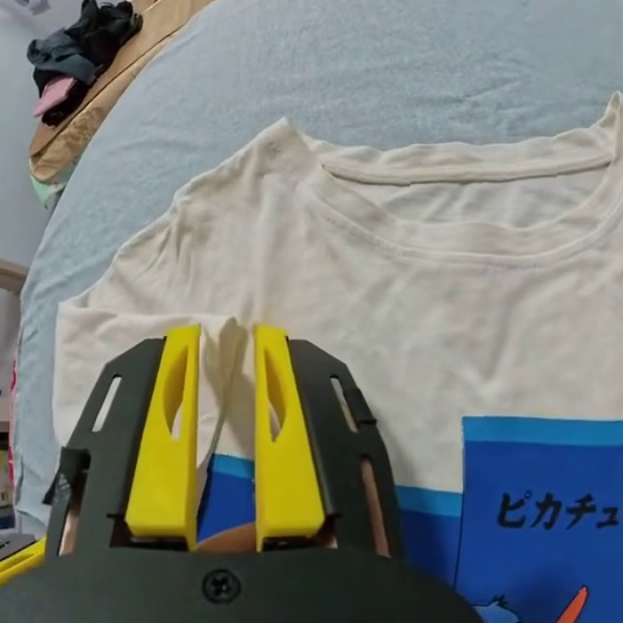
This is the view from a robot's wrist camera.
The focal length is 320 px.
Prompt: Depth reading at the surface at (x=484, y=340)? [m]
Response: 0.157m

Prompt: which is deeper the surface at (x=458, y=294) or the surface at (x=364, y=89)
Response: the surface at (x=364, y=89)

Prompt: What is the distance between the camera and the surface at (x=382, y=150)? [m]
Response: 0.205m

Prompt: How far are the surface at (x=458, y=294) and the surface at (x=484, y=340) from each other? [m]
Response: 0.027m

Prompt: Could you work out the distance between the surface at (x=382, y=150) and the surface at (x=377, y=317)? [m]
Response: 0.115m

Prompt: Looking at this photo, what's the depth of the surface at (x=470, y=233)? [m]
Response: 0.170m

